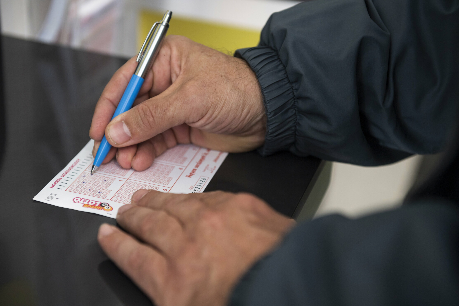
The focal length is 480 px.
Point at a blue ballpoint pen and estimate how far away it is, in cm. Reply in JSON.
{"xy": [136, 79], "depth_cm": 34.8}
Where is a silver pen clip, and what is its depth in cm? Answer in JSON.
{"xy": [146, 42], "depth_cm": 36.0}
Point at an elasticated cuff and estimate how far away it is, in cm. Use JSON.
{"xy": [273, 97], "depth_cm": 33.8}
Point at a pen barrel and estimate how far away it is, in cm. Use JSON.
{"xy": [120, 110], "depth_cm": 34.4}
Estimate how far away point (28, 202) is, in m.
0.298
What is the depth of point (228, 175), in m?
0.330
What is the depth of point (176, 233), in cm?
25.7
